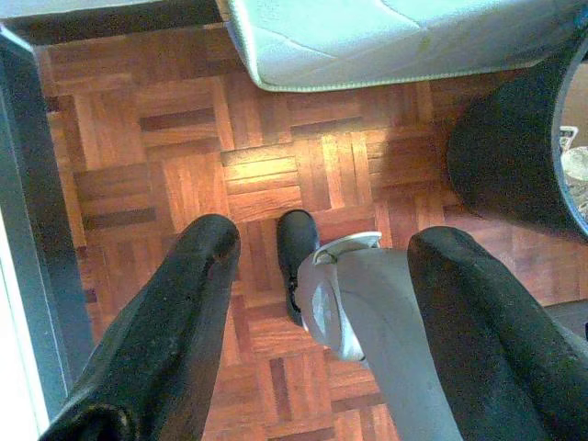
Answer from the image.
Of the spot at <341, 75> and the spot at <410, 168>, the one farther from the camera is the spot at <410, 168>.
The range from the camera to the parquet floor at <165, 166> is 62.6 centimetres.
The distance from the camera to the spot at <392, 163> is 64.6 centimetres.
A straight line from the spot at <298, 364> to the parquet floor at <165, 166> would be 41.7 centimetres long.
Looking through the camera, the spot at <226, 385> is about 66.7 centimetres away.
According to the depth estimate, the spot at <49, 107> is 60.6 centimetres from the camera.
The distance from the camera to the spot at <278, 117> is 62.7 centimetres.
